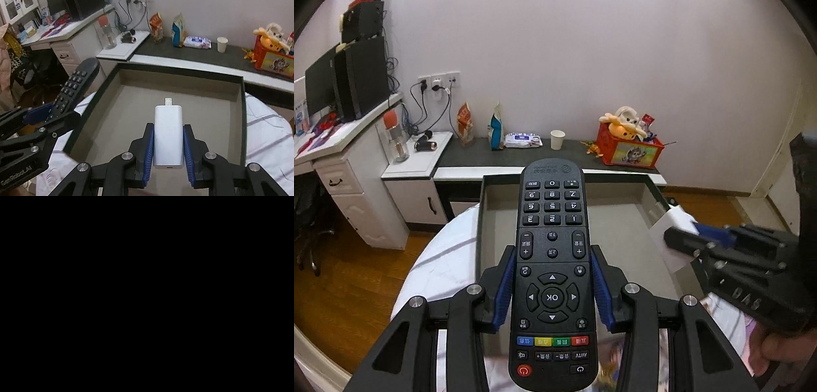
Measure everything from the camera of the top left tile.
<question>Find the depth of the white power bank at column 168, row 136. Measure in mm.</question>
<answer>The depth is 109 millimetres.</answer>
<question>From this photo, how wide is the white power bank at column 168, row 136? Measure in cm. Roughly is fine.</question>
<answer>I'd put it at 2 centimetres.</answer>
